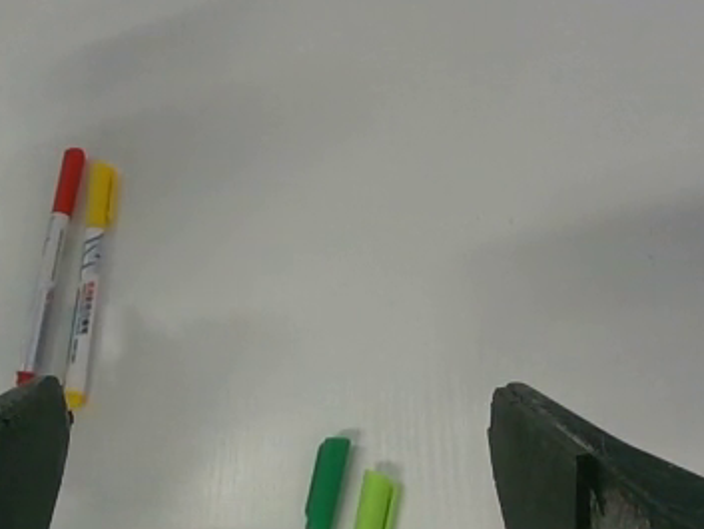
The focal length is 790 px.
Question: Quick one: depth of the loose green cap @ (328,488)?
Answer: 12.9 inches.

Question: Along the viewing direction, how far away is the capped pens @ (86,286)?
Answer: 16.1 inches.

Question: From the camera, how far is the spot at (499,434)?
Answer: 5.6 inches.

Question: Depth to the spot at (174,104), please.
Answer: 17.7 inches.

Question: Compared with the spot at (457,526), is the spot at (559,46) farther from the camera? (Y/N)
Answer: Y.

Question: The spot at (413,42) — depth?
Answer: 16.4 inches.

